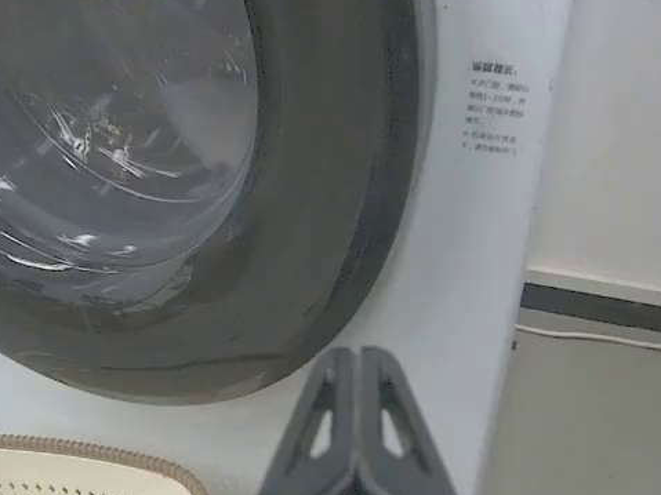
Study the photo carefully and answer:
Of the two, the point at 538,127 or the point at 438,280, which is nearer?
the point at 538,127

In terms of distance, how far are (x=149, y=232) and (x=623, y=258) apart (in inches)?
26.60

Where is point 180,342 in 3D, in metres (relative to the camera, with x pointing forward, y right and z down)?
(0.453, -0.102, 0.064)

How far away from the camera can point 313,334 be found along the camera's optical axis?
40.3 cm

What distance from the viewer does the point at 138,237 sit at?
1.699 ft

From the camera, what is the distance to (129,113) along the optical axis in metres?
0.493

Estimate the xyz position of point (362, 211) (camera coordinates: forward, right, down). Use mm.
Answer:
(349, 16, -18)

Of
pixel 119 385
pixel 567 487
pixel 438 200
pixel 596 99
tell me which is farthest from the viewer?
pixel 596 99

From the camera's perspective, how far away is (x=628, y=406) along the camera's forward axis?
0.833 metres

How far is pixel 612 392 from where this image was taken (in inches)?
33.72

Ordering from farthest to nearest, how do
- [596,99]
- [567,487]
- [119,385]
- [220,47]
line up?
[596,99]
[567,487]
[119,385]
[220,47]

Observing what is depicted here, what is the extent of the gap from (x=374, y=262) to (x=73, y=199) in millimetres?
292

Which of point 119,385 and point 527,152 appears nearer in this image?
point 527,152

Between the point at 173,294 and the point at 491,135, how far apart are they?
0.727ft

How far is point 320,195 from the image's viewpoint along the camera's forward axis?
35.9cm

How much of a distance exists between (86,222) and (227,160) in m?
0.143

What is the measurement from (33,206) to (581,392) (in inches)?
26.77

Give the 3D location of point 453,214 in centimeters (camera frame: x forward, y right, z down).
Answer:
(38.9, 7.0, -1.8)

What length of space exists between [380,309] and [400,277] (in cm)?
2.9

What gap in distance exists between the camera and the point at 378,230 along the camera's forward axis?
35.1cm

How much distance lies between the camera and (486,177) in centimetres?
37.2

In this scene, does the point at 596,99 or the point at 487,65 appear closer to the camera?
the point at 487,65

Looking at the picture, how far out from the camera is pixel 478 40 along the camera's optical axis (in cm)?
34.3
